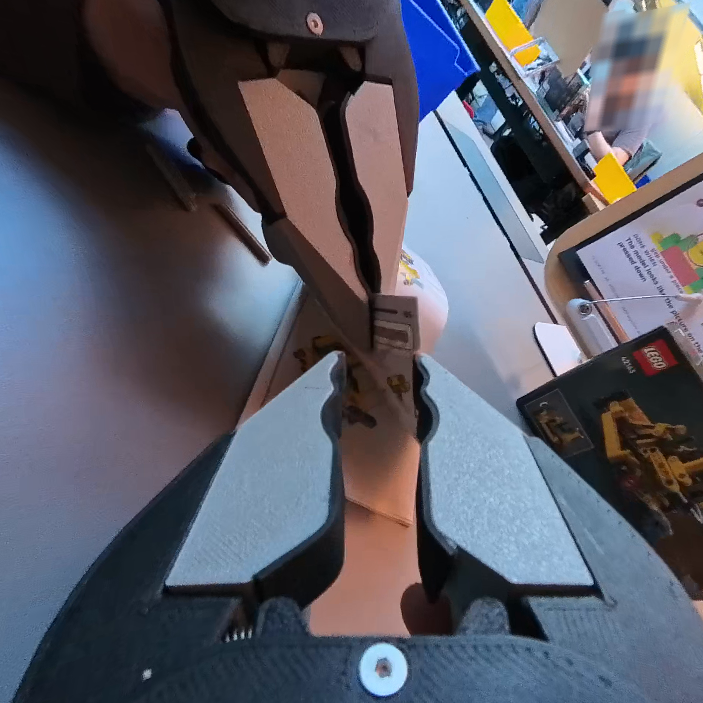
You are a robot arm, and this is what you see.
Give an estimate of the distance between the point at (560,549) and the point at (264,259). Use centimeters. Number only.

21.2

Estimate the real-world distance between the point at (170,314) and the point at (340,327). Use centimeters. Number only.

7.6

Estimate how far from the lens the point at (170,314) is. Use centimeters. Number only.

18.4

How far is the point at (481,361) from where the picture was taken (centimeters)? Number only.

33.4

